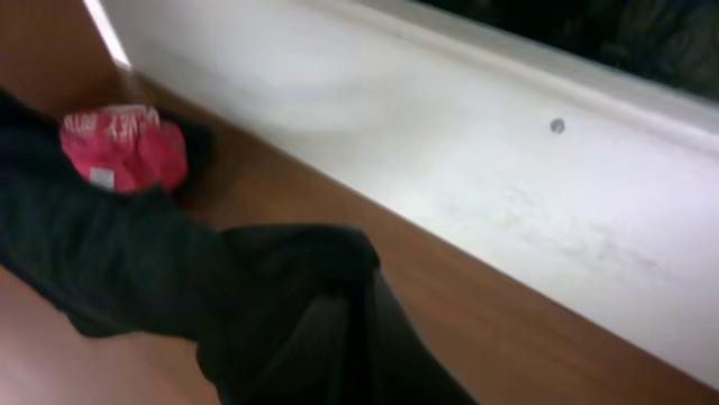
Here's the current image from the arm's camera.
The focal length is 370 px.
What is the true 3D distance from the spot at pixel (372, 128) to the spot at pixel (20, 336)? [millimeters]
660
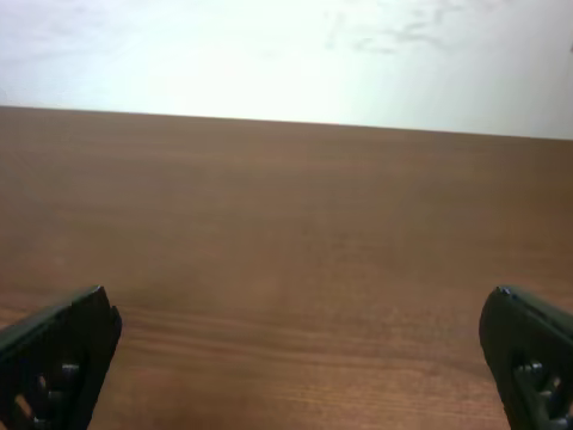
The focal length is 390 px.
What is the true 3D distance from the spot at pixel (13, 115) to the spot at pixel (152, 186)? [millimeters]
340
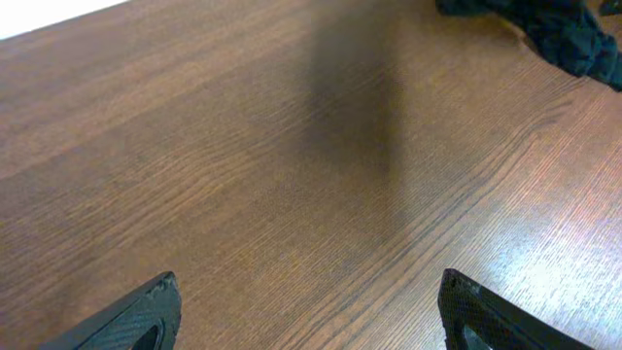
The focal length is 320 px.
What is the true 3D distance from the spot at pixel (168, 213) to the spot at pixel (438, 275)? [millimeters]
236
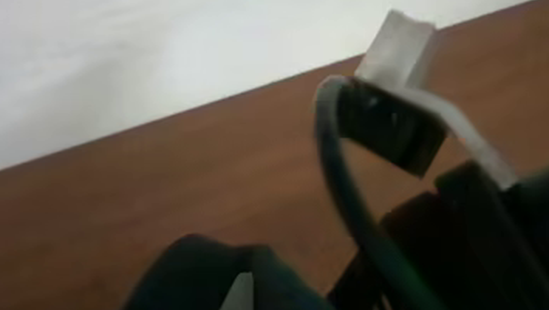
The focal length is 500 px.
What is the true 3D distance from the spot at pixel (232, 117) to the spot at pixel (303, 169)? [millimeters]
102
